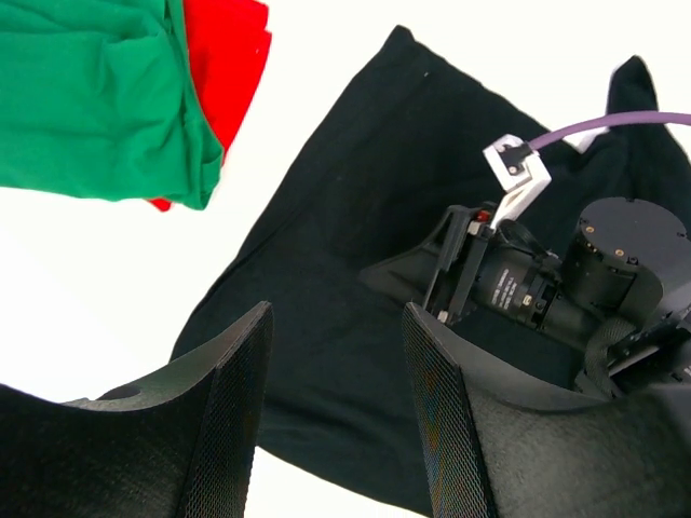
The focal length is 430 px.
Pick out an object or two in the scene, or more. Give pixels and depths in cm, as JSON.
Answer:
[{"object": "green shirt", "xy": [97, 97], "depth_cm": 34.7}]

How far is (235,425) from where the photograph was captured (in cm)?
9.8

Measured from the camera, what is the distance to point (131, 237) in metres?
0.41

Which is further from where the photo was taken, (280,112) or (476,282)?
(280,112)

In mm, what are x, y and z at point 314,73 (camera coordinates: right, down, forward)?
(-33, -194, 436)

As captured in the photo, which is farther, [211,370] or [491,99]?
[491,99]

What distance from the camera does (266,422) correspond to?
435mm

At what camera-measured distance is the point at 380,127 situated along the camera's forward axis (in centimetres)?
45.0

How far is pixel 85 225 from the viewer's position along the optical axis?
0.40 meters

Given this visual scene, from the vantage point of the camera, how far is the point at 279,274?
0.44 metres

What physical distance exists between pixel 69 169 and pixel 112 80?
8.6 cm

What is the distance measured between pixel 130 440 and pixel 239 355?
5.1cm

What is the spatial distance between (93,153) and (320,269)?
231 mm

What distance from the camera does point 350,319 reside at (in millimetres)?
454

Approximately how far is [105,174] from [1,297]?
163 millimetres

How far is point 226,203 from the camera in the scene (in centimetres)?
42.6

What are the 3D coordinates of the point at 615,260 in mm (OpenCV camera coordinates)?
(152, 0, 238)
